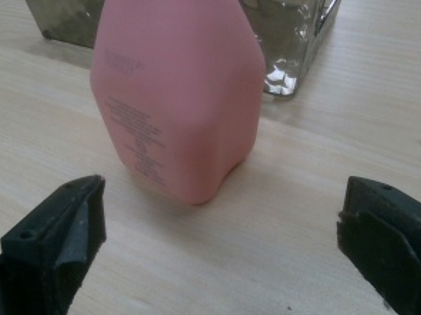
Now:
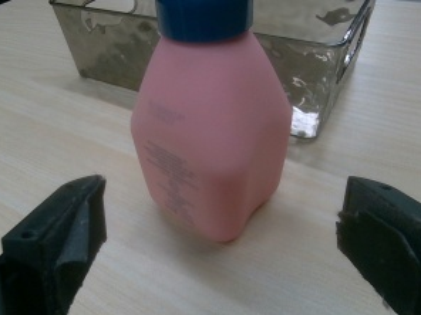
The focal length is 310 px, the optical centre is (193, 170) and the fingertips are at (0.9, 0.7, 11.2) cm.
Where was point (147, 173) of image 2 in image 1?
[113, 135]
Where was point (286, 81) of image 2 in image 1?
[260, 32]
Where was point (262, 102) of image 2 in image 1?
[230, 48]
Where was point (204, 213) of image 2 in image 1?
[174, 174]
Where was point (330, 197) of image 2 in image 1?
[309, 155]
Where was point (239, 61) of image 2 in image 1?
out of view
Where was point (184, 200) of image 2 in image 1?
[153, 161]
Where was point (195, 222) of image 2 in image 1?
[166, 184]
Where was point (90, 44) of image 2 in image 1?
[51, 1]
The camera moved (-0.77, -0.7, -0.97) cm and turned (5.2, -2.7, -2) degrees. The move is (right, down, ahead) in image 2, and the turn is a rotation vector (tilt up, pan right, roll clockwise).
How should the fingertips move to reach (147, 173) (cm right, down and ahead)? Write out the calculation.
Match in image 1: (113, 135)
Lens distortion: small
Corrected for the turn = (113, 135) rotated by (-5.2, 2.7, 2) degrees = (130, 161)
Disparity in x = 130 − 147 = -17 px
Pixels from centre = 130 − 193 = -63 px
Depth = (focal length × move right − pixels from centre × move ahead) / disparity = (310 × (-0.77) − (-63) × (-0.97)) / (-17) = (-238.7 − 61.11) / (-17) = -299.81 / (-17) = 17.6 cm
Right of the camera = (x − centre x) × depth / focal length = (147 − 193) × 17.6 / 310 = -2.6 cm
Down from the camera = (y − centre y) × depth / focal length = (173 − 170) × 17.6 / 310 = 0.2 cm
From the fingertips = (right, down, depth) − fingertips = (-2.6, 0.2, 17.6) − (0.9, 0.7, 11.2) = (-3.5, -0.5, 6.4) cm
If I closed now, would that point be between the fingertips? no
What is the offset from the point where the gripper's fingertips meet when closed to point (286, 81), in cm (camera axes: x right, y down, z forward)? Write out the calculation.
Match in image 1: (260, 32)
Lens distortion: small
Corrected for the turn = (260, 32) rotated by (-5.2, 2.7, 2) degrees = (277, 66)
Disparity in y = 66 − 81 = -15 px
Pixels from centre = 66 − 170 = -104 px
Depth = (focal length × move down − pixels from centre × move ahead) / disparity = (310 × (-0.7) − (-104) × (-0.97)) / (-15) = (-217 − 100.88) / (-15) = -317.88 / (-15) = 21.2 cm
Right of the camera = (x − centre x) × depth / focal length = (286 − 193) × 21.2 / 310 = 6.4 cm
Down from the camera = (y − centre y) × depth / focal length = (81 − 170) × 21.2 / 310 = -6.1 cm
From the fingertips = (right, down, depth) − fingertips = (6.4, -6.1, 21.2) − (0.9, 0.7, 11.2) = (5.5, -6.8, 10.0) cm
If I closed now, would that point be between the fingertips? no
